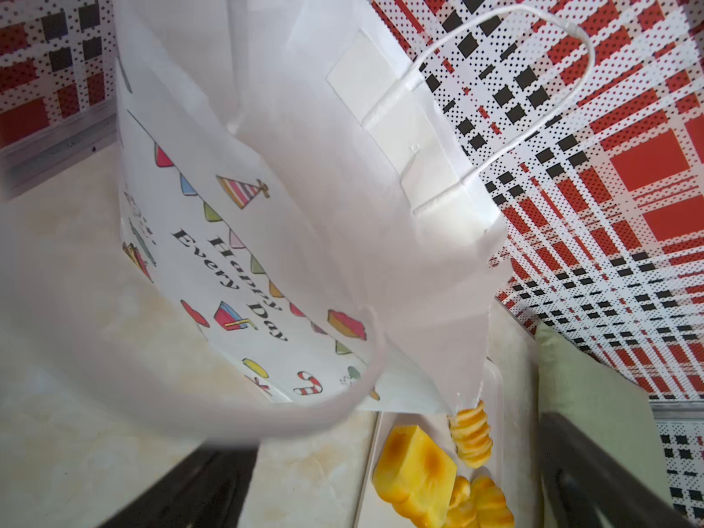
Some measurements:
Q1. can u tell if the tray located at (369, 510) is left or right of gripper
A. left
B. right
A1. A.

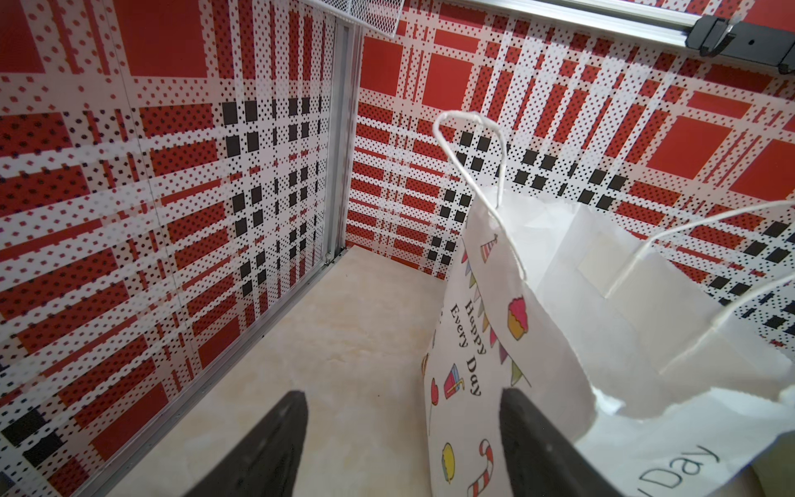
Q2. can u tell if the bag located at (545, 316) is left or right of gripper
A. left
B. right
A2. B.

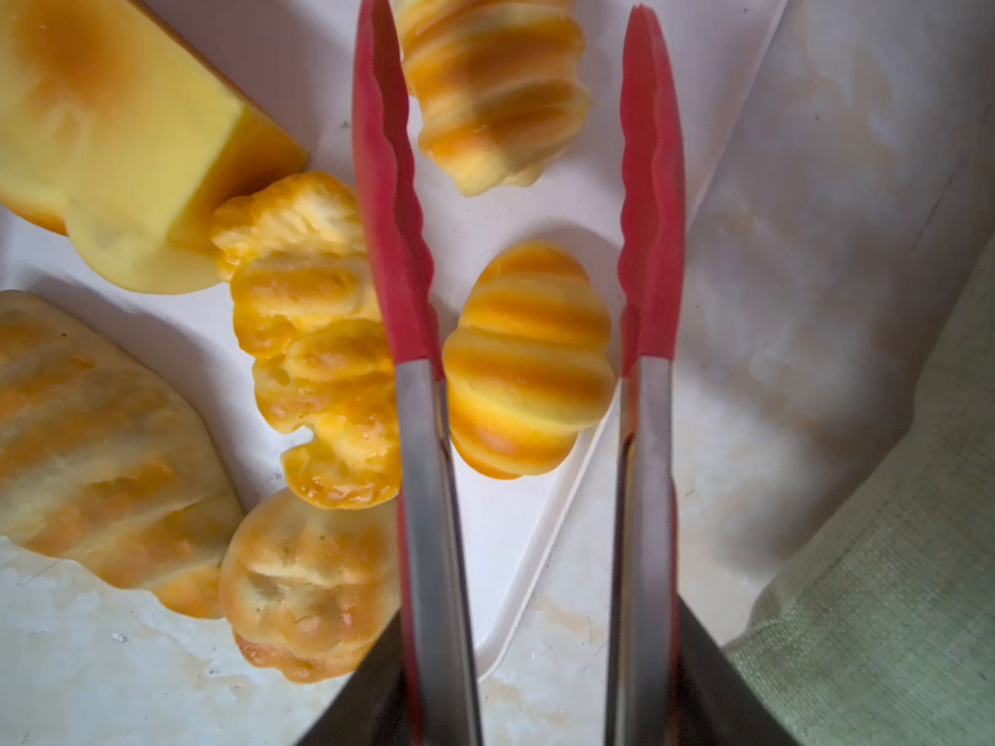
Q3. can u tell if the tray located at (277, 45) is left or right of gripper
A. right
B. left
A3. B.

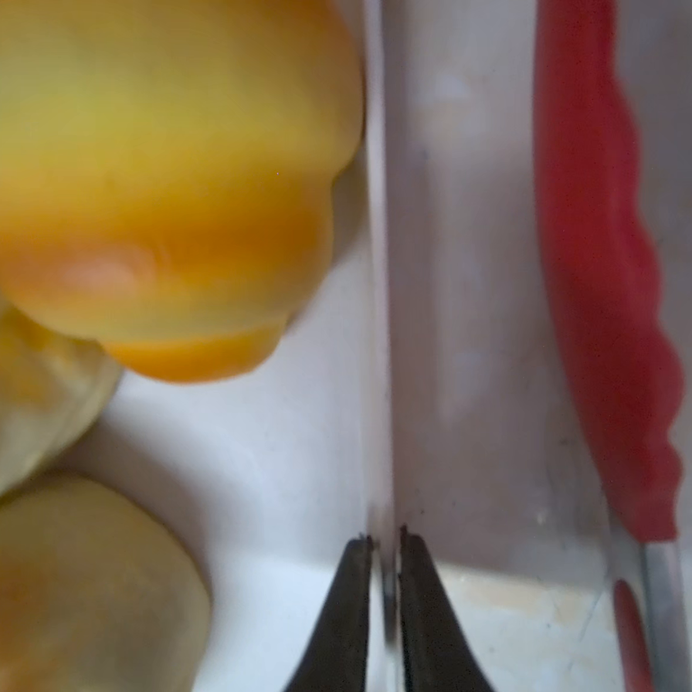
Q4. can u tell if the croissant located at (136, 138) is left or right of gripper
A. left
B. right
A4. A.

